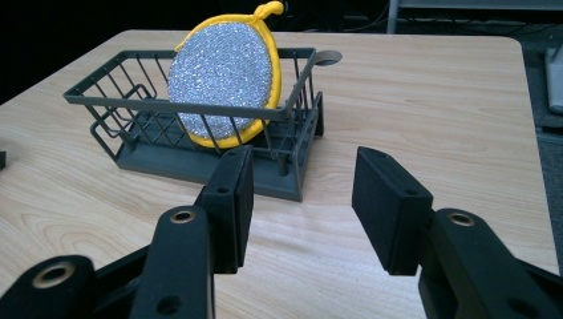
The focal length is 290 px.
The estimated depth of pixel <482, 32> from the camera is 1.62 m.
The direct distance between pixel <213, 192> and pixel <369, 114> works out to 0.29 m.
Of pixel <213, 192> and pixel <497, 289>, the one nearer the lens is pixel <497, 289>.
Pixel <562, 136> is at a depth of 1.04 m.
